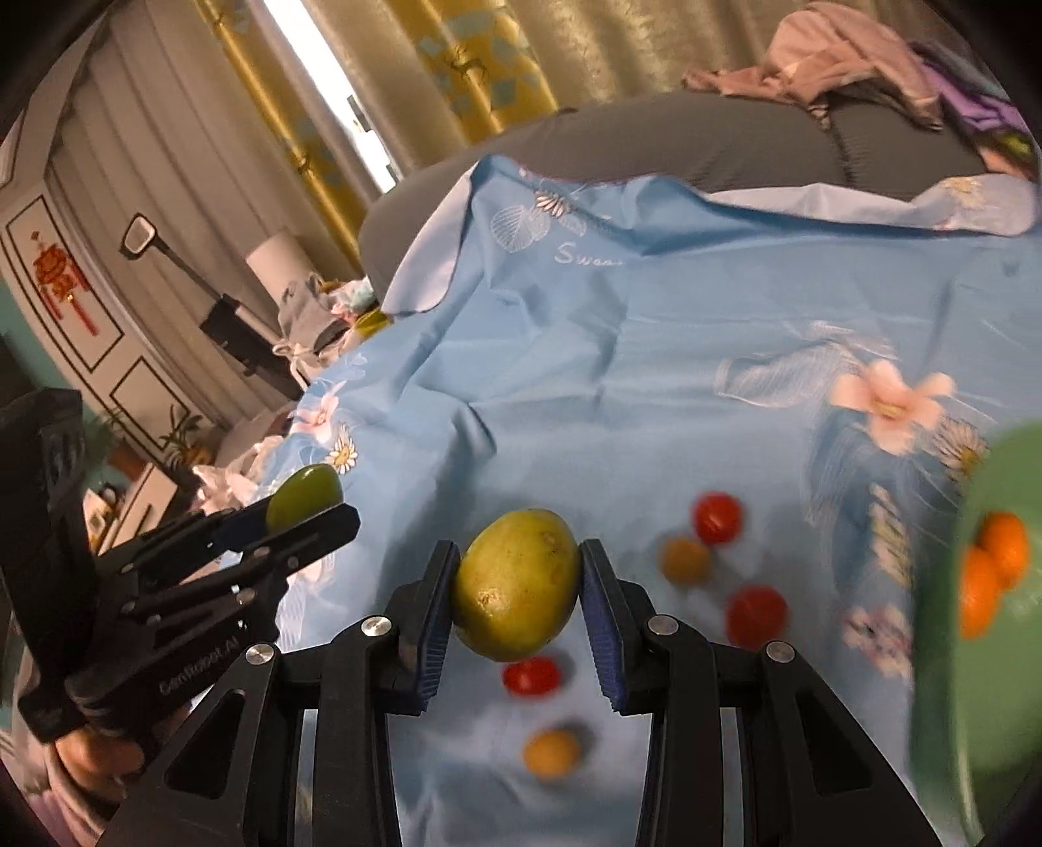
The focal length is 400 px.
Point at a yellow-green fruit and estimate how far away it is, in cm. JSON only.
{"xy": [515, 589], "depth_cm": 9.5}
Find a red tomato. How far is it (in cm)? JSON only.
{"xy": [533, 677], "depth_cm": 17.1}
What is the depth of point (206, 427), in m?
1.78
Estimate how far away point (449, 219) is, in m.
0.49
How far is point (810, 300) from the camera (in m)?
0.27
